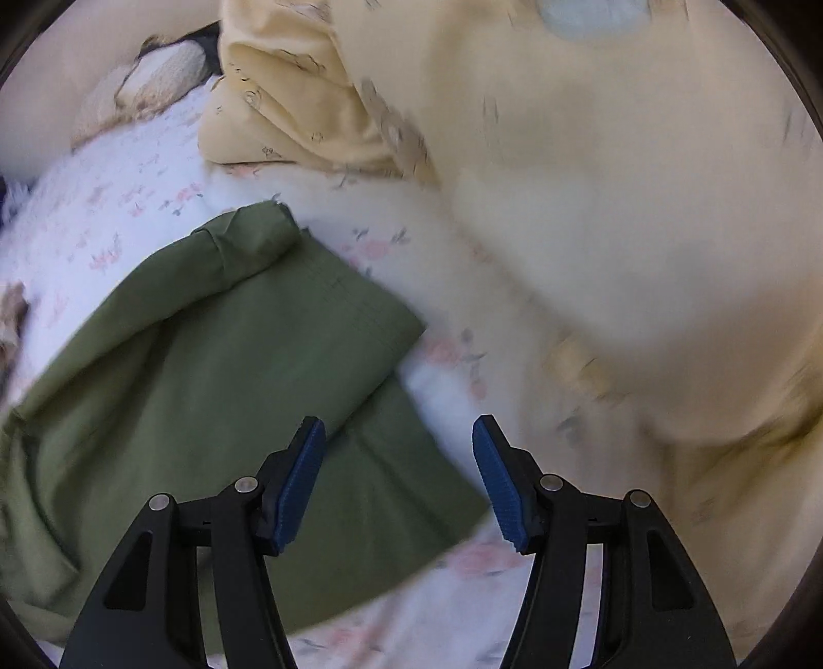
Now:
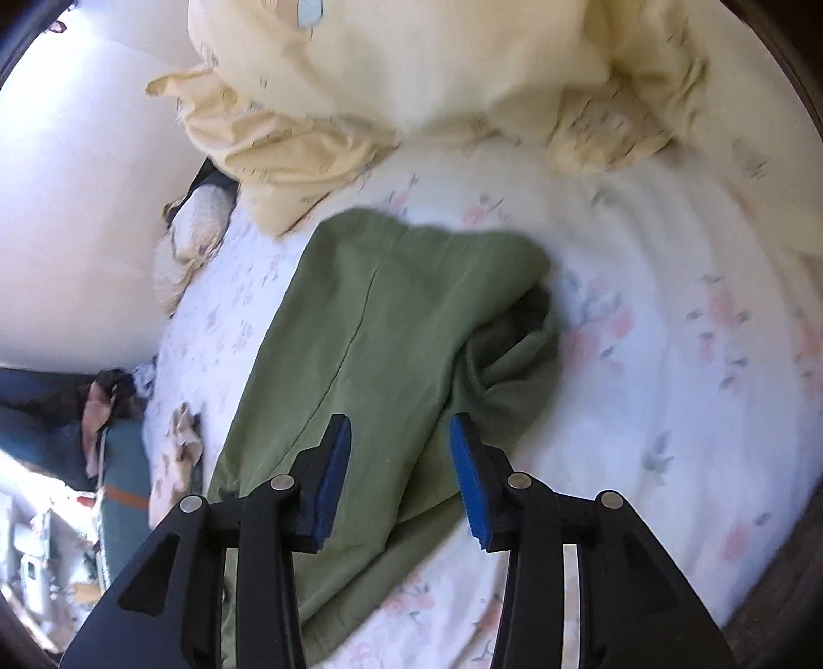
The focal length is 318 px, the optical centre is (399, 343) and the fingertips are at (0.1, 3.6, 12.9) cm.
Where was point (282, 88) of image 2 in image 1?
[390, 31]
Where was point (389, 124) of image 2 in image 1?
[442, 177]
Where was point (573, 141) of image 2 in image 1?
[589, 356]
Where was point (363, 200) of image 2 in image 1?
[330, 211]
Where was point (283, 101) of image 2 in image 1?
[362, 41]
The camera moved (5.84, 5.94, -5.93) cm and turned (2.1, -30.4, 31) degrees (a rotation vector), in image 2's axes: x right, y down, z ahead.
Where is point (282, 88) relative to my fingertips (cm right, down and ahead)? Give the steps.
Match in image 1: (390, 31)
Lens distortion: significant, but it mostly cancels in the depth
Corrected for the turn = (390, 31) rotated by (-2.1, 30.4, -31) degrees = (398, 59)
Shift in x = 398 - 282 = 116 px
Pixels from centre = 398 - 399 = -1 px
Depth = (focal length * move right - pixels from centre * move ahead) / shift = (318 * 5.84 - (-1) * (-5.93)) / 116 = (1857.12 - 5.93) / 116 = 1851.19 / 116 = 16.0 cm
Right of the camera ~ -8.4 cm
Down from the camera ~ -18.1 cm
Offset = (right, down, depth) - fingertips = (-8.4, -18.1, 16.0) - (0.1, 3.6, 12.9) = (-8.5, -21.7, 3.1) cm
If I closed now, would that point be between the fingertips? no
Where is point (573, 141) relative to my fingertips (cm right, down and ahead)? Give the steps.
Match in image 1: (589, 356)
Lens distortion: significant, but it mostly cancels in the depth
Corrected for the turn = (589, 356) rotated by (-2.1, 30.4, -31) degrees = (920, 141)
Shift in x = 920 - 573 = 347 px
Pixels from centre = 920 - 399 = 521 px
Depth = (focal length * move right - pixels from centre * move ahead) / shift = (318 * 5.84 - 521 * (-5.93)) / 347 = (1857.12 - (-3089.53)) / 347 = 4946.65 / 347 = 14.3 cm
Right of the camera ~ 10.6 cm
Down from the camera ~ -12.3 cm
Offset = (right, down, depth) - fingertips = (10.6, -12.3, 14.3) - (0.1, 3.6, 12.9) = (10.5, -15.9, 1.4) cm
If I closed now, would that point be between the fingertips? no
